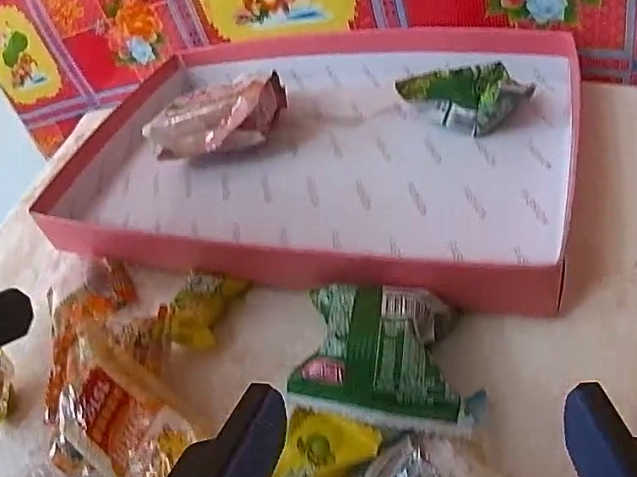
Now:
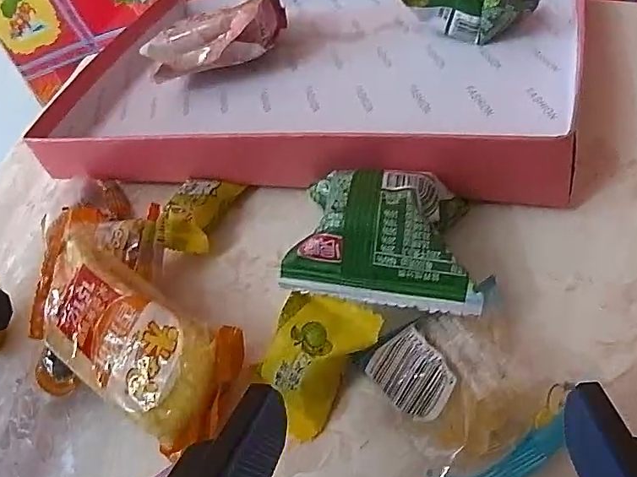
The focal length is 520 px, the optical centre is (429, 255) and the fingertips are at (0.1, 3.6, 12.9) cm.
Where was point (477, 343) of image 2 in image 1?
[467, 464]
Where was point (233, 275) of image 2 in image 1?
[238, 373]
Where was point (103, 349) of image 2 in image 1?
[120, 448]
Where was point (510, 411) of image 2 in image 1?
out of view
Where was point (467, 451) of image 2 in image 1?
out of view
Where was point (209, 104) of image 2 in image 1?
[211, 187]
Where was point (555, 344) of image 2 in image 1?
[539, 455]
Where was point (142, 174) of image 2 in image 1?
[146, 260]
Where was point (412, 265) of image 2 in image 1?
[409, 391]
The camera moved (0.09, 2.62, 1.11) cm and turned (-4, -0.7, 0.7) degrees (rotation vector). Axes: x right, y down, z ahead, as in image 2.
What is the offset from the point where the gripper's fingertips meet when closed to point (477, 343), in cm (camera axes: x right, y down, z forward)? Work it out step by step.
In image 1: (467, 464)
Lens distortion: too large to triangulate
Depth ≈ 12.7 cm
Right of the camera = (x − centre x) × depth ÷ focal length = (477 − 429) × 12.7 ÷ 520 = 1.2 cm
Down from the camera = (y − centre y) × depth ÷ focal length = (343 − 255) × 12.7 ÷ 520 = 2.1 cm
Offset = (right, down, depth) − fingertips = (1.2, 2.1, 12.7) − (0.1, 3.6, 12.9) = (1.1, -1.5, -0.2) cm
Between the fingers? maybe
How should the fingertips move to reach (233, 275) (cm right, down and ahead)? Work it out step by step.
In image 1: (238, 373)
Lens distortion: too large to triangulate
Depth ≈ 18.6 cm
Right of the camera ≈ -7.4 cm
Down from the camera ≈ 0.8 cm
Offset = (right, down, depth) − fingertips = (-7.4, 0.8, 18.6) − (0.1, 3.6, 12.9) = (-7.5, -2.8, 5.7) cm
Between the fingers? no
